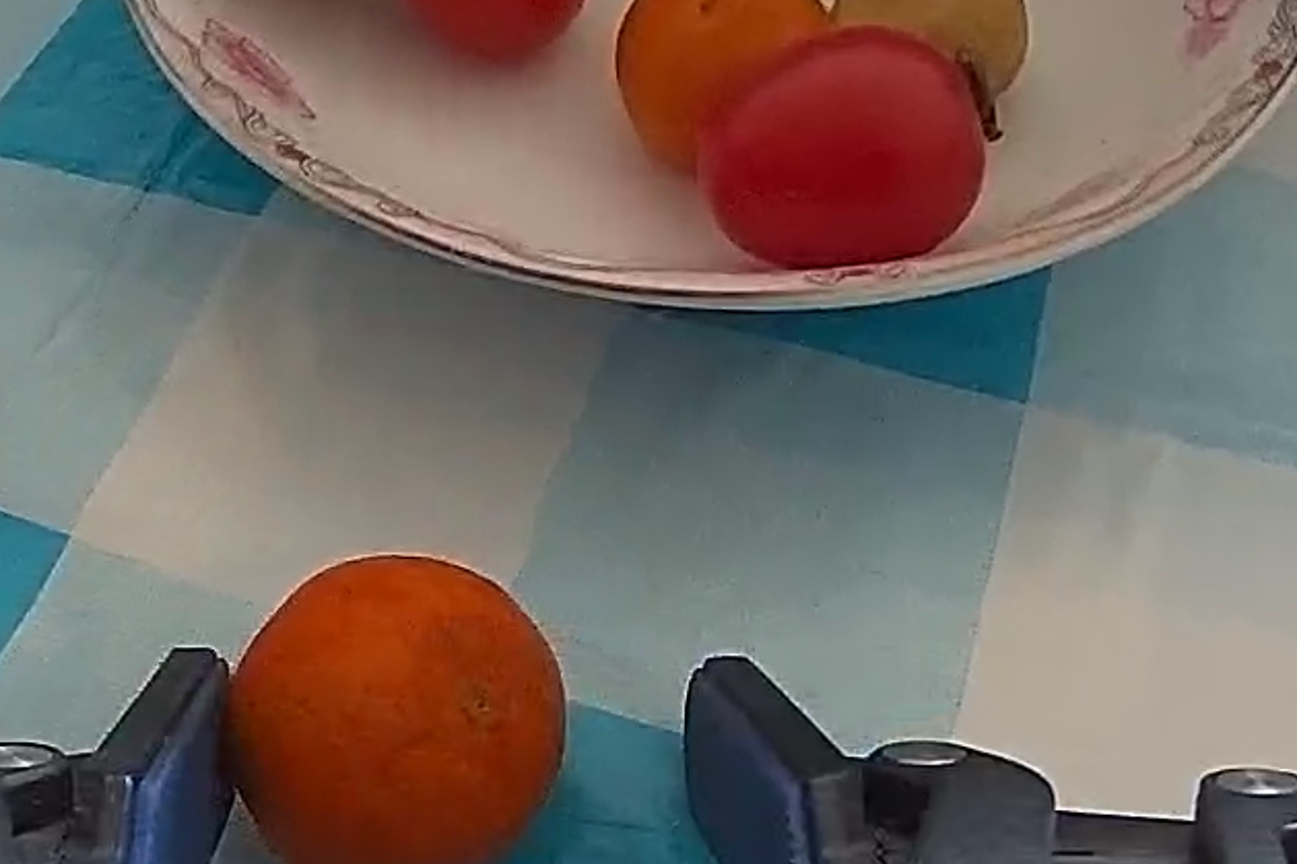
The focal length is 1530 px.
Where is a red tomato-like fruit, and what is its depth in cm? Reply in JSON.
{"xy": [842, 153], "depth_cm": 16.6}
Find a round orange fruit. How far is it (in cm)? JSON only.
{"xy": [394, 702], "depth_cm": 12.5}
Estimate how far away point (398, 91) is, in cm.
21.5
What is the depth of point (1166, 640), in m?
0.161
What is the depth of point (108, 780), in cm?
9.9
